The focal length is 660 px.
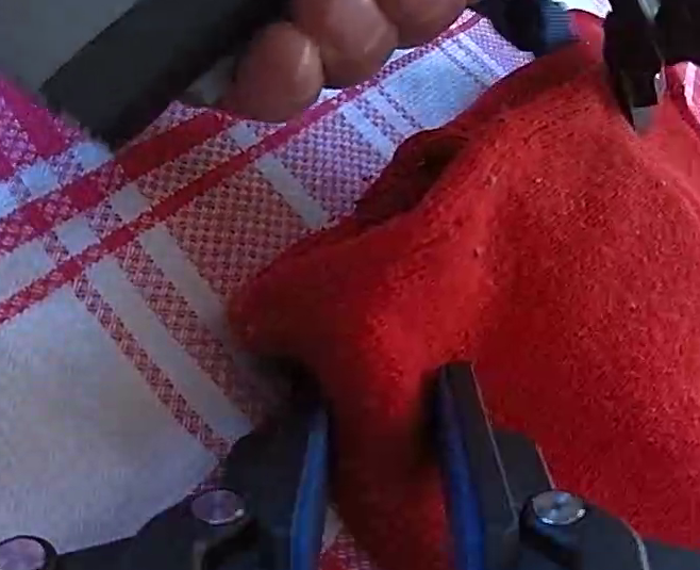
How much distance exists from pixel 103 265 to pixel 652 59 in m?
0.158

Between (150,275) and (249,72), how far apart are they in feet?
0.146

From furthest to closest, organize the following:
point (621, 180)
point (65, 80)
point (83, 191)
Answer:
point (621, 180) → point (83, 191) → point (65, 80)

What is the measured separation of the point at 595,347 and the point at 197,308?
0.085m

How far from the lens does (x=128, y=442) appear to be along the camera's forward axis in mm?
98

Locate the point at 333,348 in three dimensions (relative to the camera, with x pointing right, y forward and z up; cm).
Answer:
(-0.3, 10.6, -1.0)

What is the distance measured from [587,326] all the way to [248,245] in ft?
0.250

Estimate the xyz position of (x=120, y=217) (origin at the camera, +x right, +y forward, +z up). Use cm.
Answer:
(-4.4, 11.9, 1.2)

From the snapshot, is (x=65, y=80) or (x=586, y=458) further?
(x=586, y=458)

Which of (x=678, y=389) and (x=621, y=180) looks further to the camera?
(x=621, y=180)

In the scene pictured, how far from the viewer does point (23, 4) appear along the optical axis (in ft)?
0.210

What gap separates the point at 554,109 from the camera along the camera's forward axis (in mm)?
169

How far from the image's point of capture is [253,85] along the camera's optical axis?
9.1cm

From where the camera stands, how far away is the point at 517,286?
0.459 ft

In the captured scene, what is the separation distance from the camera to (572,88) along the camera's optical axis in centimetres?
18.0

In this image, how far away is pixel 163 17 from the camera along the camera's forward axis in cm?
7.7

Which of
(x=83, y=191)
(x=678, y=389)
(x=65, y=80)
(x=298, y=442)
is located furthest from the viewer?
(x=678, y=389)

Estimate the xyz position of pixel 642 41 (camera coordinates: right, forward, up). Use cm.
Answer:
(8.3, 16.2, 6.7)

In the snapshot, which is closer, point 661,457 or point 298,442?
point 298,442

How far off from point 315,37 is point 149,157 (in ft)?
0.178

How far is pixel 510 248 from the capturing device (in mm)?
142

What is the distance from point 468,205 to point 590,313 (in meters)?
0.039

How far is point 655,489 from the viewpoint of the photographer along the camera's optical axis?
131 mm
